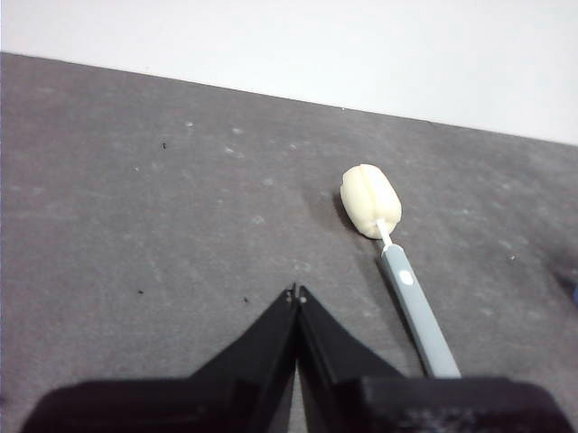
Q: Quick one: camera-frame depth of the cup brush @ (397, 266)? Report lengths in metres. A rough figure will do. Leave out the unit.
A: 0.34
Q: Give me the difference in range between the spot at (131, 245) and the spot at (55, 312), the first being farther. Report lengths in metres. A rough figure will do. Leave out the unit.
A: 0.07
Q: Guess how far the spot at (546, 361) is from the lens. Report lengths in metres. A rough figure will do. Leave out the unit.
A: 0.32
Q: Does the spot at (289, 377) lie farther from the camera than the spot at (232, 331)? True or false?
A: false
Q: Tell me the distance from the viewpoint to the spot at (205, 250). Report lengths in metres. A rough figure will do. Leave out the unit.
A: 0.33
